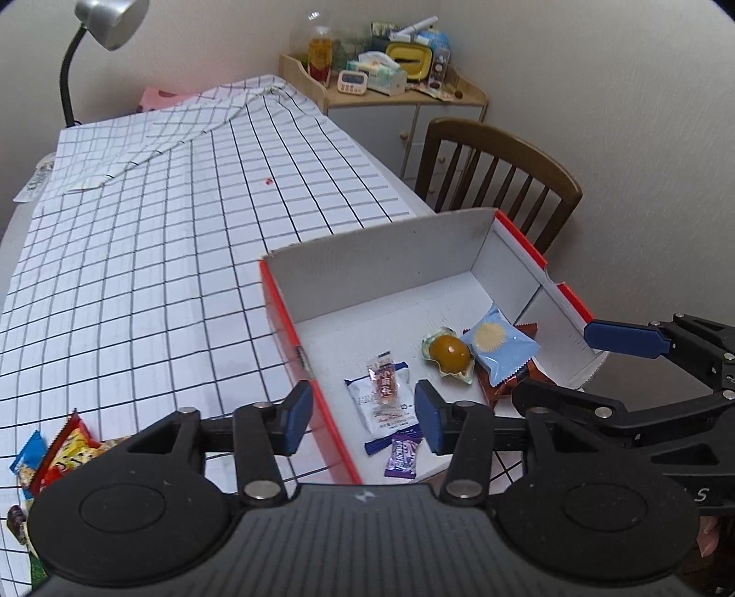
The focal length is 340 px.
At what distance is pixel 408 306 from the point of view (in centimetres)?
41.1

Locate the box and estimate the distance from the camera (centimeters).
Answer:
[368,267], 36.0 centimeters

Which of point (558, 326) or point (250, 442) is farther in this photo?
point (558, 326)

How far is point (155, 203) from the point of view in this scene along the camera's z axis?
477 millimetres

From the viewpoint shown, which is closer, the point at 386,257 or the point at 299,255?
the point at 299,255

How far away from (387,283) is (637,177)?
2.634ft

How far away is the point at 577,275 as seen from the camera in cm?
93.5

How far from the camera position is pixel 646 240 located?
0.689m

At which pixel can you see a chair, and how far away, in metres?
(496, 170), 0.899 metres

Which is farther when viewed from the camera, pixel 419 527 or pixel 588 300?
pixel 588 300

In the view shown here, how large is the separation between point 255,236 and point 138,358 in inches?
9.04

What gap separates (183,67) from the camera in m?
0.715

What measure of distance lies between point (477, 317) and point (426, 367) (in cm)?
10.7

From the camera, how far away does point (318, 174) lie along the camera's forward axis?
56.9 centimetres

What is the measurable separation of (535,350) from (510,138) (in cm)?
70.2

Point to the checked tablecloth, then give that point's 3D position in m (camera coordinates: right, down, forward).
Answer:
(184, 257), at (-0.242, -0.065, 0.414)

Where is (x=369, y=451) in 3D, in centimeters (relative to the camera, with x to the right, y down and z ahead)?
(0.4, 13.1, 29.2)

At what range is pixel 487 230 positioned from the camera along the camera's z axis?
1.320 feet

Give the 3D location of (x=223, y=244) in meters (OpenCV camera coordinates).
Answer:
(-0.193, -0.084, 0.437)

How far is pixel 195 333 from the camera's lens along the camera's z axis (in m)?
0.350
